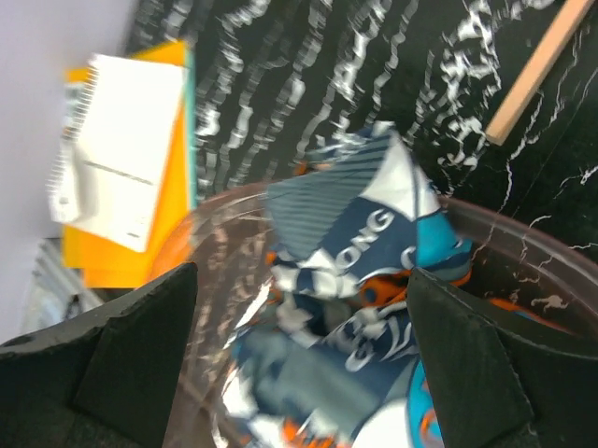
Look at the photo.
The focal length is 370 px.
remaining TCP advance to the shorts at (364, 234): 6.2 cm.
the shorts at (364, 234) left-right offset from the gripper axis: Right 4.1 cm.
